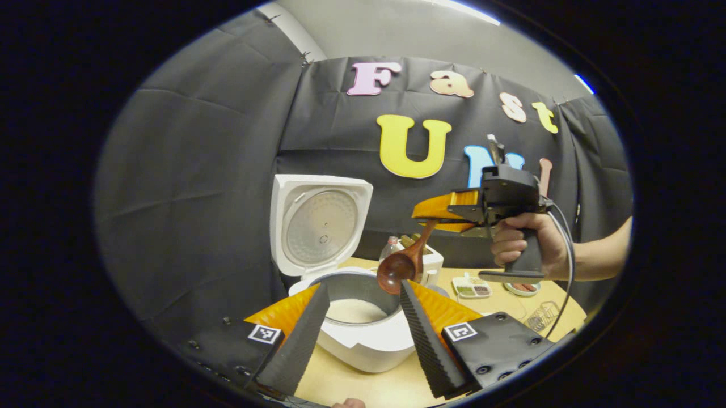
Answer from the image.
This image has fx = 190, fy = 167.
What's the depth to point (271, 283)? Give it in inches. 32.9 inches.
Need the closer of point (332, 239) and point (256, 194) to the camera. Point (332, 239).
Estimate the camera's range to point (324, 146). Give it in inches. 32.4 inches.
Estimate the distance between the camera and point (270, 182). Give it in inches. 31.8 inches.
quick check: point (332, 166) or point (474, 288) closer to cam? Point (474, 288).
